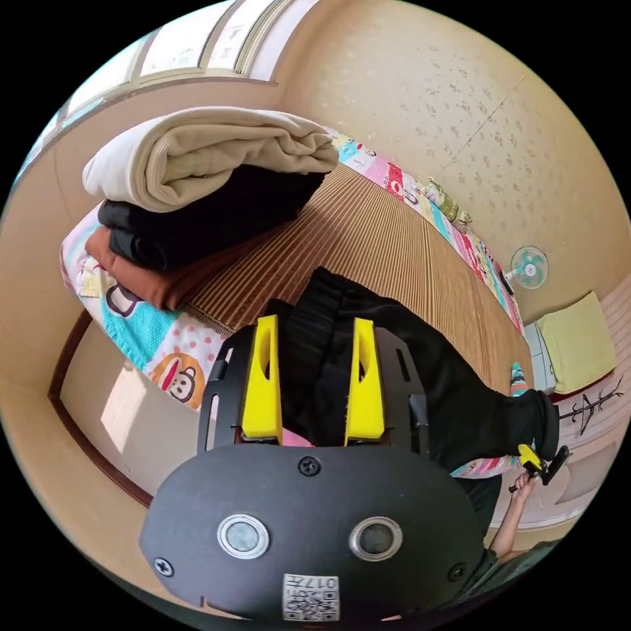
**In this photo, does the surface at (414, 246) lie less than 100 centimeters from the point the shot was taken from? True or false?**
True.

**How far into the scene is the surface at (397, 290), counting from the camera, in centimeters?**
Close to 41.8 centimeters.

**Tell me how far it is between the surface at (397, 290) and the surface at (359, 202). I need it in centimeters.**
Straight line: 35.1 centimeters.

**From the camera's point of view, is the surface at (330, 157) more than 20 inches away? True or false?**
False.

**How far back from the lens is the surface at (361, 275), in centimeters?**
38.8 centimeters.

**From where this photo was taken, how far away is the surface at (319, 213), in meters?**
0.426 meters or so.

